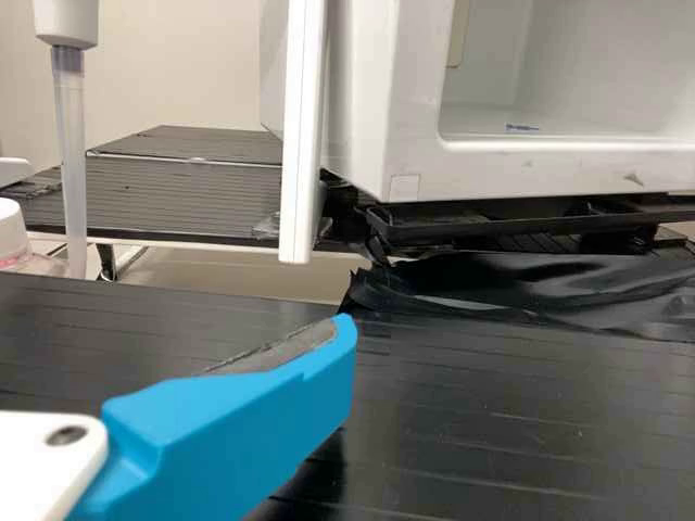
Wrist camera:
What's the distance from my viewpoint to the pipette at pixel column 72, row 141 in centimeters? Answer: ~30.0cm
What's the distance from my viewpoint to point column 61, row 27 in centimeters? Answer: ~27.4cm
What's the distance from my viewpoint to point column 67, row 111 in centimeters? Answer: ~29.5cm
